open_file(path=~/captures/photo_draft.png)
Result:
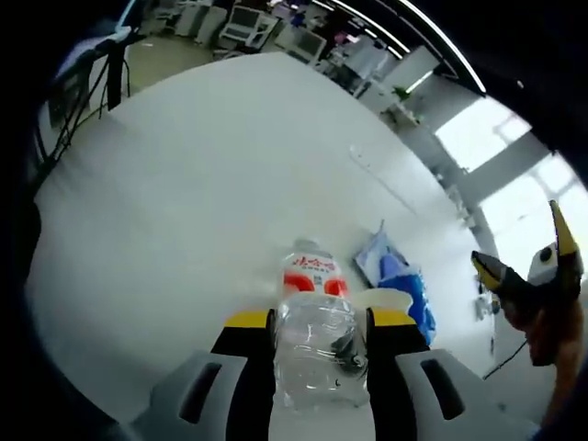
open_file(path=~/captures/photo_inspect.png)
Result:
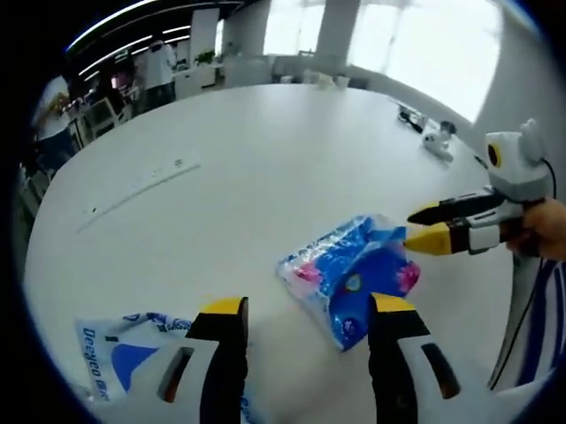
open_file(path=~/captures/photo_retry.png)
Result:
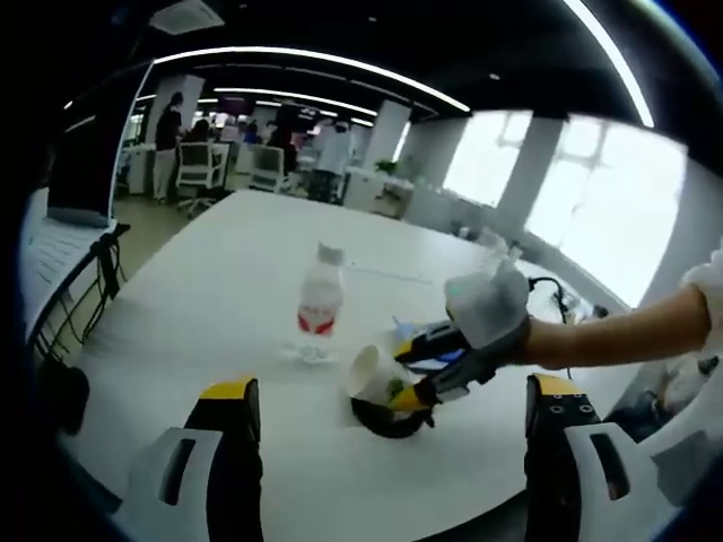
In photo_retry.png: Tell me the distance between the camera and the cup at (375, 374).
0.248 meters
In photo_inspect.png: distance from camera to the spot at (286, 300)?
0.165 meters
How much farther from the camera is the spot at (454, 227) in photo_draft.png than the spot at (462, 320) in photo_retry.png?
0.612 meters
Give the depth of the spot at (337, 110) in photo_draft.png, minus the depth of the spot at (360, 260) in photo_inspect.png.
0.377 meters
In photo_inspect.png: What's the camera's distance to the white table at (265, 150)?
0.321 meters
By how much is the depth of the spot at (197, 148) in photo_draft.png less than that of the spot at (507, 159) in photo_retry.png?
2.788 meters
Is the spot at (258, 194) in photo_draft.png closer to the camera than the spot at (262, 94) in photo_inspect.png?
yes
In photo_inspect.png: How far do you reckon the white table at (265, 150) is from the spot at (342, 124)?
0.263 meters
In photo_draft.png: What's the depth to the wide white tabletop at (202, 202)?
0.191 meters
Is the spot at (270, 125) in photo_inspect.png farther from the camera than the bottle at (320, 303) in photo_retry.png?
yes
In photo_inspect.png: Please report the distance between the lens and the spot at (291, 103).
0.538 meters
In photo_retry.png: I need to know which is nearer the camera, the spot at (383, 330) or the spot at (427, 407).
the spot at (427, 407)
